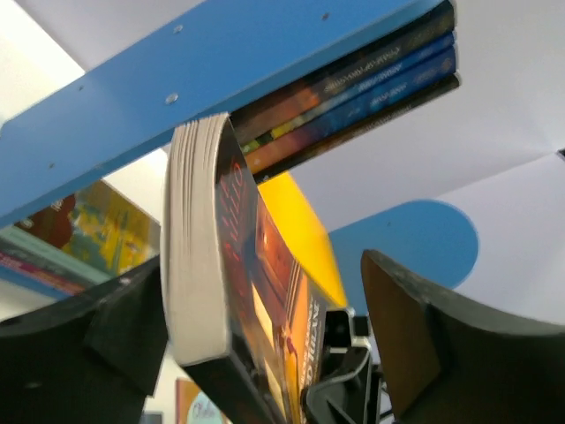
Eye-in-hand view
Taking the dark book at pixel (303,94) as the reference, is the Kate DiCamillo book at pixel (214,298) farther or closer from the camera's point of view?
Closer
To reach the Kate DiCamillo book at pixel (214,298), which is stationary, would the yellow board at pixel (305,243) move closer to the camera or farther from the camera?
Closer
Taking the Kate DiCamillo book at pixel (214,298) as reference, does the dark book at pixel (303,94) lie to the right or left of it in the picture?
Right
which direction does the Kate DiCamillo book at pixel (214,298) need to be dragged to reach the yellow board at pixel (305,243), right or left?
Right
